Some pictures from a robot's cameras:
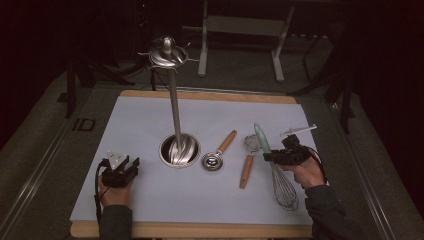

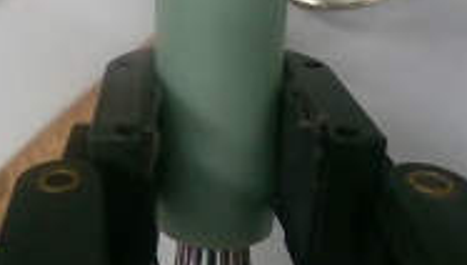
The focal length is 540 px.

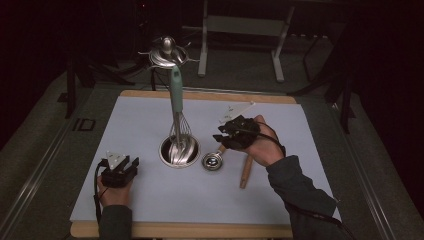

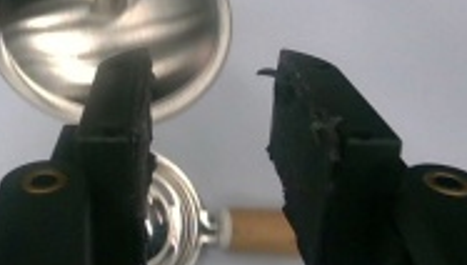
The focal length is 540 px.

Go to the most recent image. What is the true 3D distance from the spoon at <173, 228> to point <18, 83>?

Close to 11.4 cm.

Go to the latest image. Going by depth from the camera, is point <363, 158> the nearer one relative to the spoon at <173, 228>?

Yep.

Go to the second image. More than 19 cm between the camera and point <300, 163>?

Nope.

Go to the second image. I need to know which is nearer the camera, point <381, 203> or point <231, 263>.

Pretty sure it's point <381, 203>.

